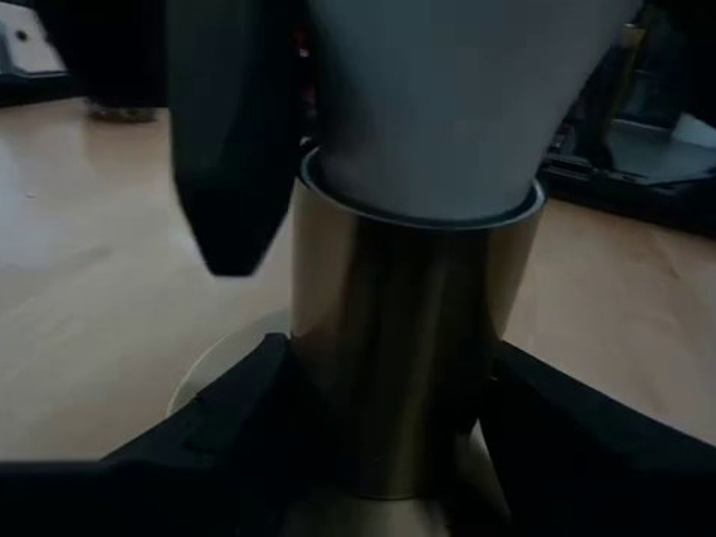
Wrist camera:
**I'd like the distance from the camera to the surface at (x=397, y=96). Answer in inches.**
2.5 in

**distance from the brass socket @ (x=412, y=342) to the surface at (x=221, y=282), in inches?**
5.3 in

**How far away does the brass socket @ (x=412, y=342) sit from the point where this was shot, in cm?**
7.9 cm

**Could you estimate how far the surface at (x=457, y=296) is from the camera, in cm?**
7.6 cm

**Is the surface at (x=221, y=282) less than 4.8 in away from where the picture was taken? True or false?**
False

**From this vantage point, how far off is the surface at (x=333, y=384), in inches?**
3.5 in

